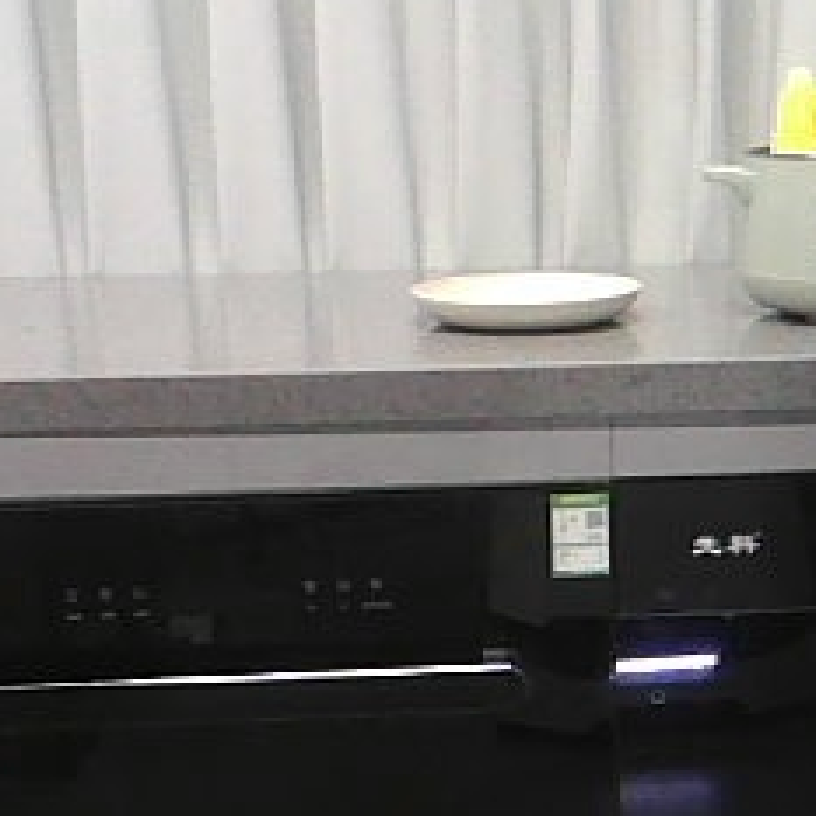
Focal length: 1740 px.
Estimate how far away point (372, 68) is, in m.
1.780
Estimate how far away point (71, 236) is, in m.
1.832
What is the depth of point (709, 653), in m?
1.332
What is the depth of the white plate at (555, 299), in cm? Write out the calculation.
Actual size ~ 17.2 cm
Edges: (418, 299), (632, 299)
Apparent size = 632 - 418 = 214 px
Depth = focal length * actual size / apparent size = 1740 * 17.2 / 214 = 139.9 cm
